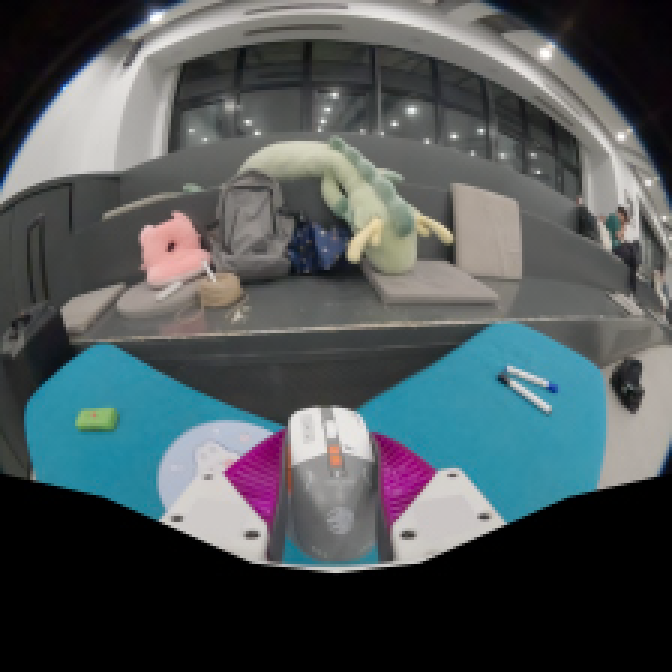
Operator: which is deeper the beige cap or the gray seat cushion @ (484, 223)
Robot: gray seat cushion
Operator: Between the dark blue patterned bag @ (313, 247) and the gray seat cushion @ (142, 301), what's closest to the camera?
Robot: gray seat cushion
